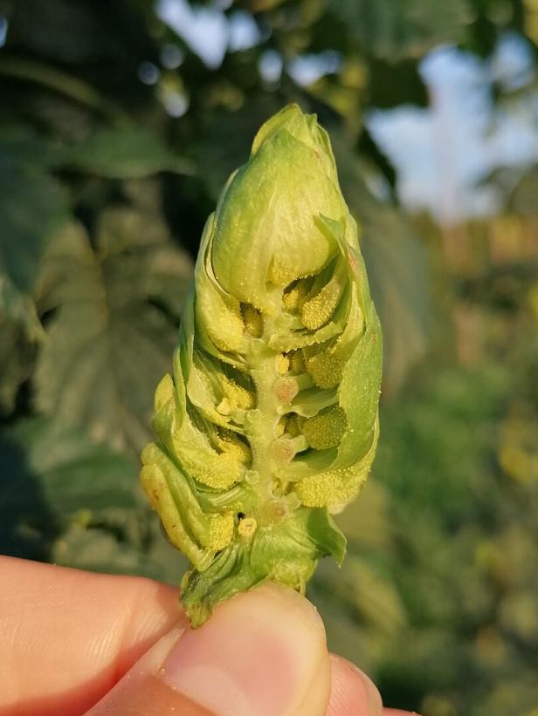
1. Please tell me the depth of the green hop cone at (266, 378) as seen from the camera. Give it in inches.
4.9
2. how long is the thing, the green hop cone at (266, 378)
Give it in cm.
5.1
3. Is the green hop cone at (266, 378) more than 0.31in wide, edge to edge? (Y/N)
Y.
